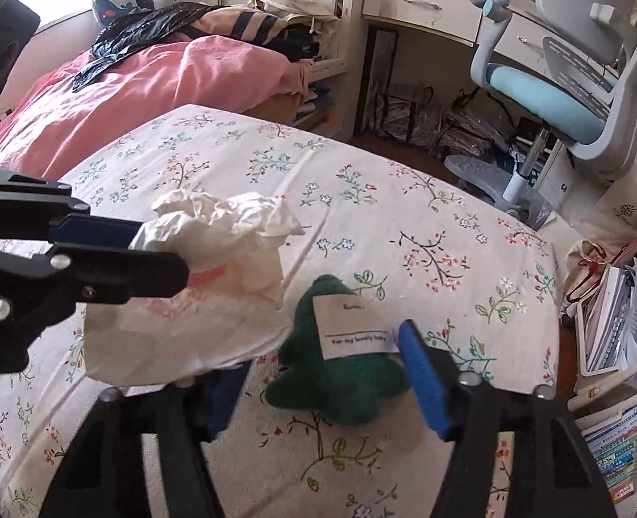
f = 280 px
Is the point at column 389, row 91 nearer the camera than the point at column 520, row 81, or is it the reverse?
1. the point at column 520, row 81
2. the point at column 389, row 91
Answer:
1
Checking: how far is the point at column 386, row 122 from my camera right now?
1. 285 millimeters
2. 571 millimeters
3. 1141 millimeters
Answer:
3
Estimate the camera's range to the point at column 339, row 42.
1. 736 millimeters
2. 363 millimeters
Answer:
1
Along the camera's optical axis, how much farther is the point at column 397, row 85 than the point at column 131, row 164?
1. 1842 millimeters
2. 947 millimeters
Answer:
2
